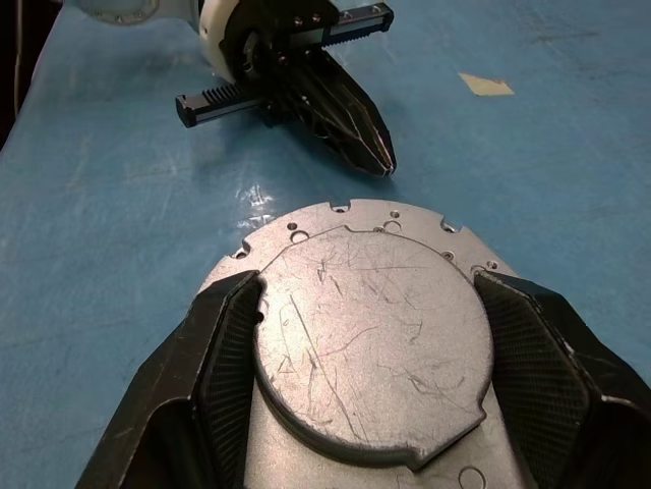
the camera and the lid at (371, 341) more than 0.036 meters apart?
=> Yes
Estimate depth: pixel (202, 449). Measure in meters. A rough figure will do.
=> 0.06 meters
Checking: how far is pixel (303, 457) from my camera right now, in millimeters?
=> 76 millimeters
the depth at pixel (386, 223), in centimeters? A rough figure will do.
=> 12 centimeters
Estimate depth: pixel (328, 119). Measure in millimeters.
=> 179 millimeters
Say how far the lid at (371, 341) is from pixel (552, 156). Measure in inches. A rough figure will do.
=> 7 inches
